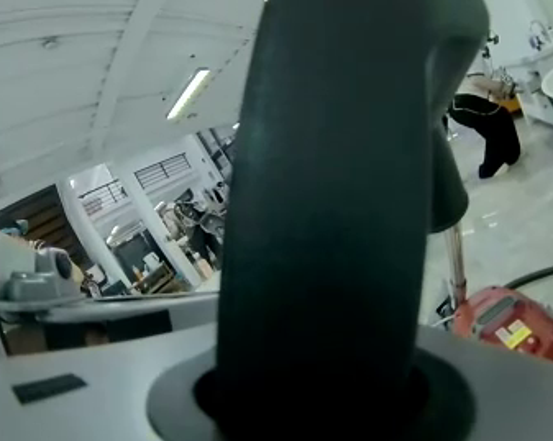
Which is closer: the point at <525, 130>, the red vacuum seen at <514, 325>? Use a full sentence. From the camera's viewpoint, the closer of the point at <525, 130> and the red vacuum seen at <514, 325> is the red vacuum seen at <514, 325>.
